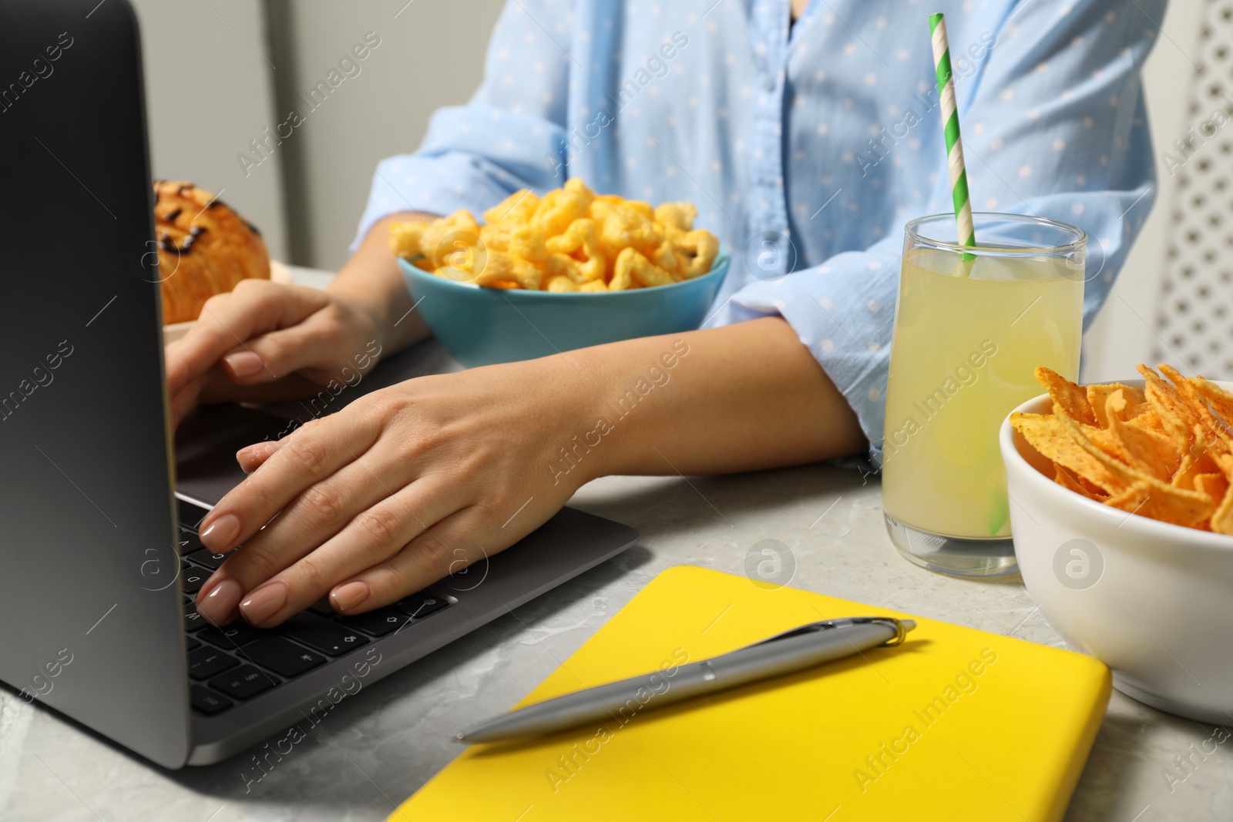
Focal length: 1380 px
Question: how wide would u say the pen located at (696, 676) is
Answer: about 1.0 cm

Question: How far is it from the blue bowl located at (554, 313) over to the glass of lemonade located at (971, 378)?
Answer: about 20.3 cm

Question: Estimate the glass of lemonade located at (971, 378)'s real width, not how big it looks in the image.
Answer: about 6.8 cm

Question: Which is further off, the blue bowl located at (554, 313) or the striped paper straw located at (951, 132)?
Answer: the blue bowl

